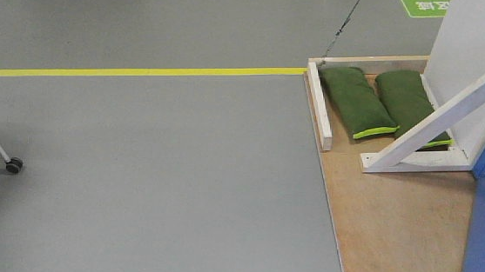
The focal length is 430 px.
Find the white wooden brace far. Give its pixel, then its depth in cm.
(407, 159), 166.5 cm
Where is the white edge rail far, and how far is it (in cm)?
(416, 63), 203.6 cm
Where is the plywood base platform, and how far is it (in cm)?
(401, 238), 149.8 cm
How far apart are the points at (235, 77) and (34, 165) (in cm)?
98.7
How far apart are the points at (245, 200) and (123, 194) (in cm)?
47.2
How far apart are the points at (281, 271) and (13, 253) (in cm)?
93.7
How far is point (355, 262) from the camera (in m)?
1.43
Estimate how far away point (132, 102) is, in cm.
202.0
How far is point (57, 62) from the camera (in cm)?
229.3
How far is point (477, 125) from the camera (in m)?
1.56
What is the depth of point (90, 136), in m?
1.90
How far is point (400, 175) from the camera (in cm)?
167.7
